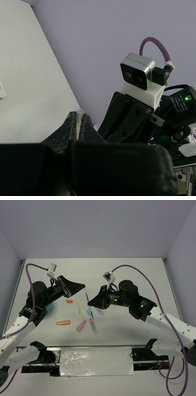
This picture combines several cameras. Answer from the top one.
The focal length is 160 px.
[request] depth of the point at (x=14, y=51)
Options: 55.8 cm | 170.0 cm | 31.9 cm | 97.4 cm
[reply] 55.8 cm
[request] Is it the case that the point at (x=185, y=159) is closer to the camera than the point at (x=96, y=122)?
Options: Yes | No
[reply] Yes
[request] Depth to the point at (x=58, y=74), please.
Options: 76.0 cm | 26.8 cm | 45.2 cm
[reply] 76.0 cm
[request] Give me the range from the camera to the point at (x=105, y=82).
Options: 121.4 cm | 80.1 cm
[reply] 80.1 cm
